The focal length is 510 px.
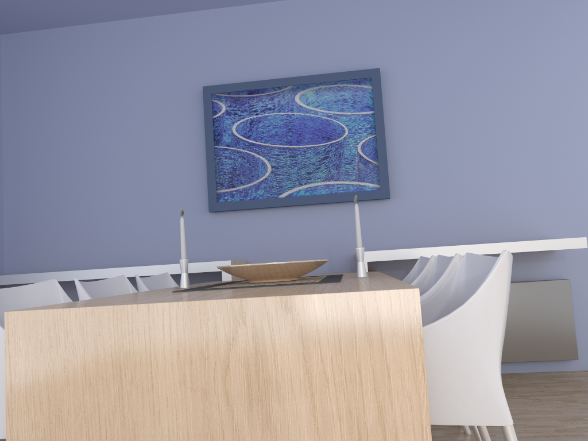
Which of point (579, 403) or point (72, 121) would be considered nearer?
point (579, 403)

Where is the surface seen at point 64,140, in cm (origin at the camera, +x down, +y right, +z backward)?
(-59, -171, -380)

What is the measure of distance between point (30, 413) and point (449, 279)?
1.29 meters

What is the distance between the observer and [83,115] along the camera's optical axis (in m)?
3.80

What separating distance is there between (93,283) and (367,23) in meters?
2.57

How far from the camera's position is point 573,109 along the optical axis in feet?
11.1

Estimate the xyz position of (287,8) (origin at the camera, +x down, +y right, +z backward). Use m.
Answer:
(-1.53, -0.05, -3.68)

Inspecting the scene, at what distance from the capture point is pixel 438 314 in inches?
67.4

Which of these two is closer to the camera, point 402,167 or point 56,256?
point 402,167

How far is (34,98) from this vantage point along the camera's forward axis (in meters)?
3.85

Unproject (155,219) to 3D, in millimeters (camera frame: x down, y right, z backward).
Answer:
(-10, -999, -3667)

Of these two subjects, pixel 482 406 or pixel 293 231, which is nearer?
pixel 482 406

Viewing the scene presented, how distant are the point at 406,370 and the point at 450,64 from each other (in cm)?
289

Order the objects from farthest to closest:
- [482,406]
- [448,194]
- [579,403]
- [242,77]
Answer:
[242,77] → [448,194] → [579,403] → [482,406]

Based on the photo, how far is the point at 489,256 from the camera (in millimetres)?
1597

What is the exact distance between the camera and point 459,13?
353cm

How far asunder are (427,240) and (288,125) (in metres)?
1.23

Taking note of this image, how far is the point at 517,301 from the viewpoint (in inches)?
128

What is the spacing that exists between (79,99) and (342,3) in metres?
2.06

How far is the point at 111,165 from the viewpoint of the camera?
12.3ft

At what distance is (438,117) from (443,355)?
253cm

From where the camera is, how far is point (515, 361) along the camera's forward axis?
3.23m

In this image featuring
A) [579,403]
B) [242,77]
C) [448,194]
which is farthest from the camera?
[242,77]
